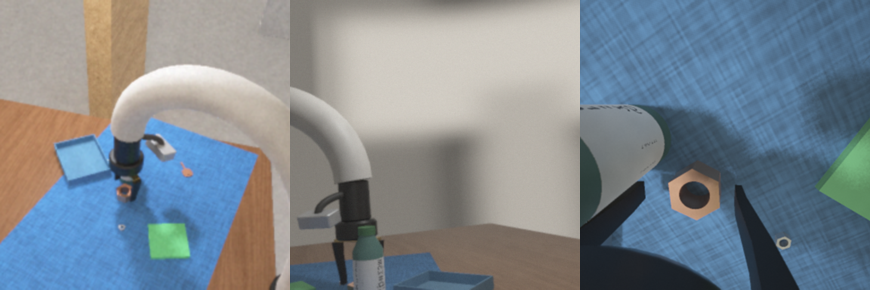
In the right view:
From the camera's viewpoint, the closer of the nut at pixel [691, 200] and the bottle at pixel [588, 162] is the bottle.
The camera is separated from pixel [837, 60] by 122 millimetres.
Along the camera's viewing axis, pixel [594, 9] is 119 millimetres out.
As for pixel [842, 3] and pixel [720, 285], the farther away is pixel [720, 285].
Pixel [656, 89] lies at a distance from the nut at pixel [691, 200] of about 95 millimetres.
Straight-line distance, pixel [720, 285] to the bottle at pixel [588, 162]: 190 millimetres.
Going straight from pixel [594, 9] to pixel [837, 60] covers 180 millimetres.
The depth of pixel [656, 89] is 131 millimetres.
